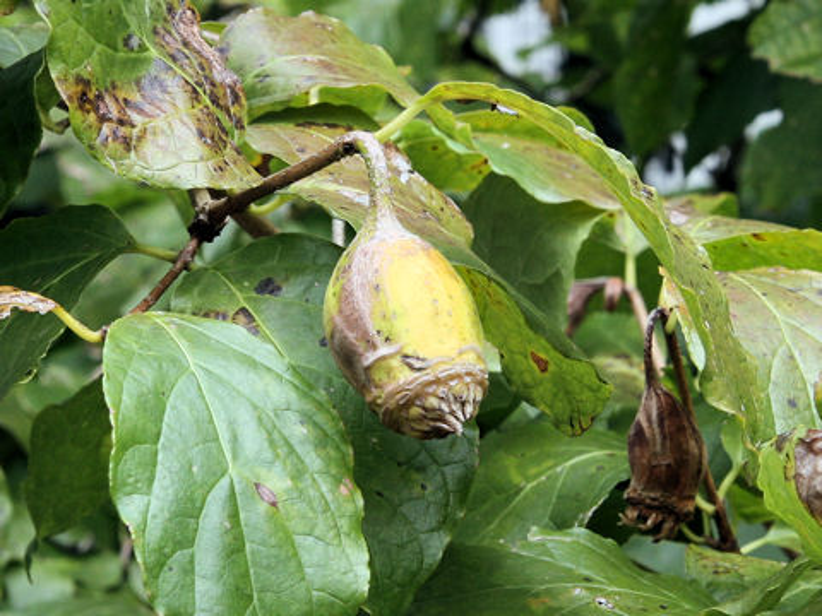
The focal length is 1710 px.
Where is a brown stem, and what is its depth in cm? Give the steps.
Pixel: (708, 476)
Endpoints: (661, 308), (732, 551)
Apparent size = sqrt((732 - 661)**2 + (551 - 308)**2) = 253 px
Real size ~ 7.4 cm
Depth = focal length * real size / apparent size = 1710 * 7.4 / 253 = 50.0 cm
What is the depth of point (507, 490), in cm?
50.9
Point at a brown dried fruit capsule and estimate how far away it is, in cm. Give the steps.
Pixel: (406, 325)
Endpoints: (369, 151), (440, 435)
Apparent size = sqrt((440 - 369)**2 + (435 - 151)**2) = 293 px
Real size ~ 6.4 cm
Depth = focal length * real size / apparent size = 1710 * 6.4 / 293 = 37.4 cm
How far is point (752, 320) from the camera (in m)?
0.447
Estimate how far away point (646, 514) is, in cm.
46.1
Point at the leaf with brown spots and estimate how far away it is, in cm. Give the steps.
Pixel: (309, 64)
Endpoints: (221, 45), (415, 91)
Apparent size = sqrt((415 - 221)**2 + (91 - 45)**2) = 199 px
Real size ~ 5.6 cm
Depth = focal length * real size / apparent size = 1710 * 5.6 / 199 = 48.1 cm
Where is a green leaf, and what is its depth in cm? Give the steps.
Pixel: (454, 245)
Endpoints: (252, 125), (605, 385)
Apparent size = sqrt((605 - 252)**2 + (385 - 125)**2) = 438 px
Real size ~ 11.3 cm
Depth = focal length * real size / apparent size = 1710 * 11.3 / 438 = 44.1 cm
